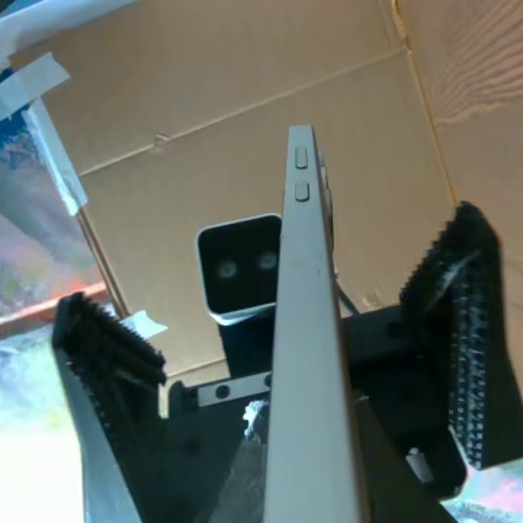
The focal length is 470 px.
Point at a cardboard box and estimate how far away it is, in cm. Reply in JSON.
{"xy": [201, 73], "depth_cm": 74.9}
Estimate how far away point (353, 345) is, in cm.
17.9
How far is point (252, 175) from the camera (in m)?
0.773
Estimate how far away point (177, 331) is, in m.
0.834
